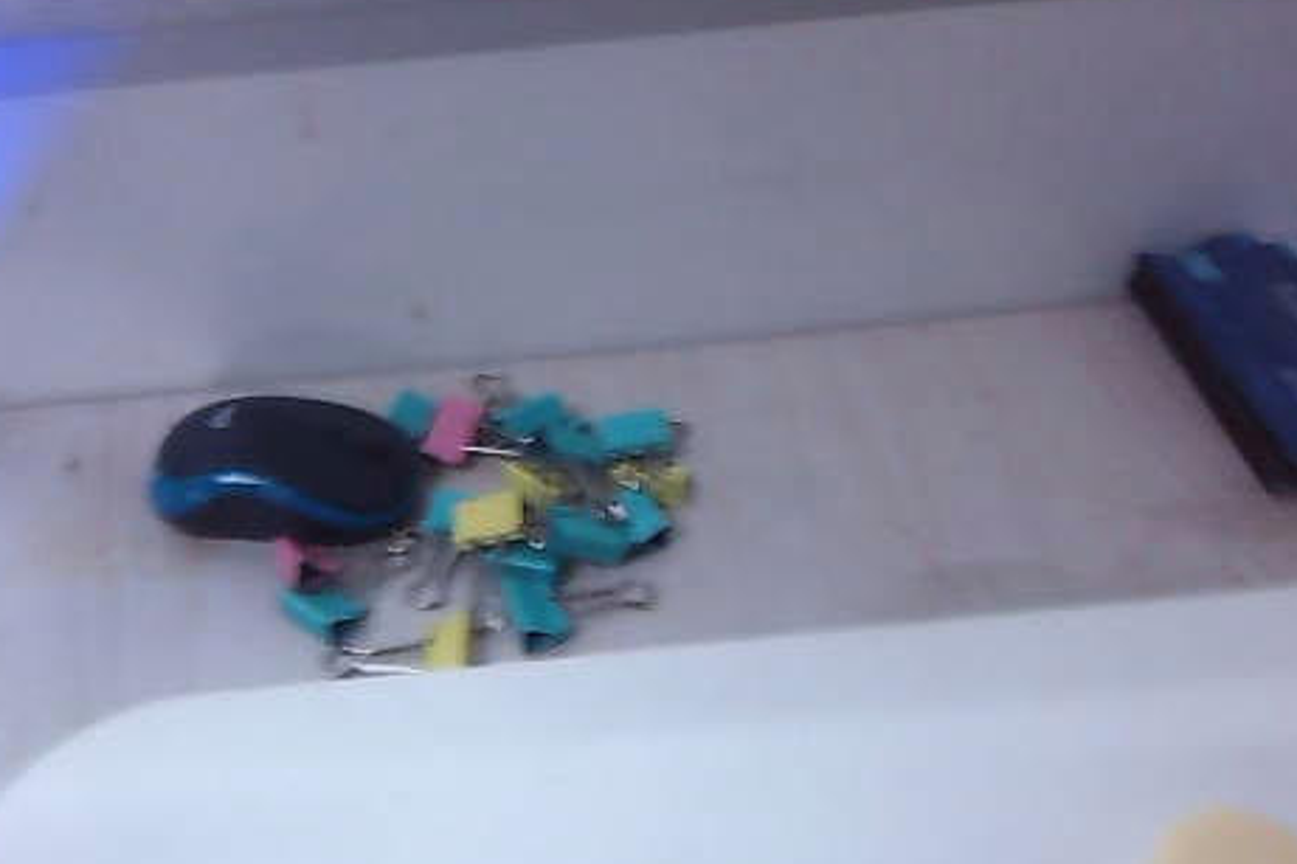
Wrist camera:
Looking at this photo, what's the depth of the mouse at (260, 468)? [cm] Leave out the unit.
44.2
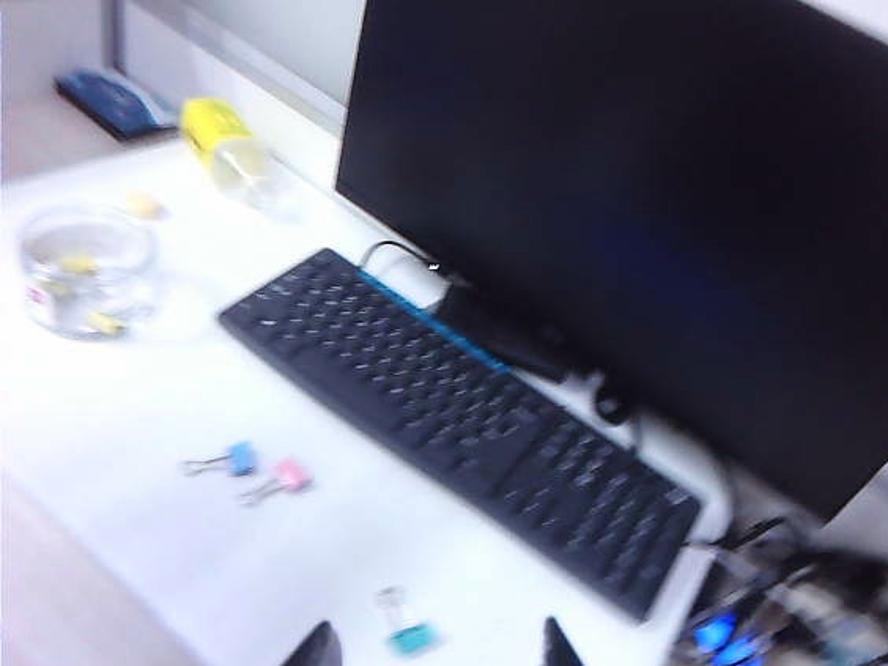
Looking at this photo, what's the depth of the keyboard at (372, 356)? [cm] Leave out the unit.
63.9
